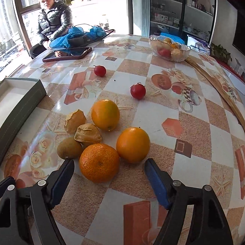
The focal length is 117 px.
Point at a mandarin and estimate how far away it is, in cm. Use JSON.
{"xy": [99, 163], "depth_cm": 9.3}
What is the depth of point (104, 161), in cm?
9.4
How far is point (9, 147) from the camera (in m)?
0.139
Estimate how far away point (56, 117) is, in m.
0.160
